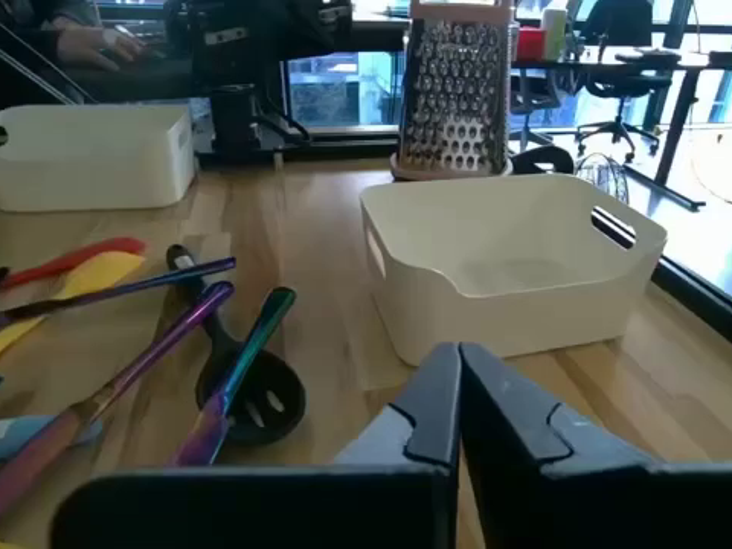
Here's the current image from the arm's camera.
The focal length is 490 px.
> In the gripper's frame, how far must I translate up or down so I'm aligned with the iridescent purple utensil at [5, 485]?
Down: 0.113 metres.
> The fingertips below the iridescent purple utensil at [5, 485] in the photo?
No.
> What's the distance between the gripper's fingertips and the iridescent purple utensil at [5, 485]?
About 0.241 metres.
